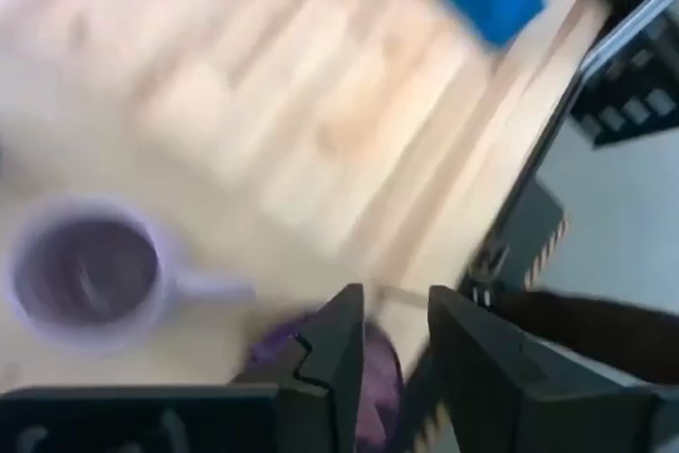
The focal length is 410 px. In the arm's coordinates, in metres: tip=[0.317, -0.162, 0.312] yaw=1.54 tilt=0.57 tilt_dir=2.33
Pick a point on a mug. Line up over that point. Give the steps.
Mug: pixel (87, 269)
Going straight down, the gripper lands at: (245, 267)
Offset right in the picture ≈ -0.106 m
Offset up in the picture ≈ 0.003 m
Picture right, in the arm's axes = (cos(yaw), sin(yaw)) = (cos(1.54), sin(1.54)) = (0.031, 1.000)
Picture up, in the arm's axes = (-sin(yaw), cos(yaw)) = (-1.000, 0.031)
Move = offset right × picture right + offset up × picture up = -0.106 × (0.031, 1.000) + 0.003 × (-1.000, 0.031) = (-0.006, -0.106) m
New position = tip + move = (0.317, -0.162) + (-0.006, -0.106) = (0.311, -0.268) m
Distance to move = √((-0.006)² + (-0.106)²) = 0.106 m
Already lined up (within 0.02 m)? 0.106 ≥ 0.02, so no
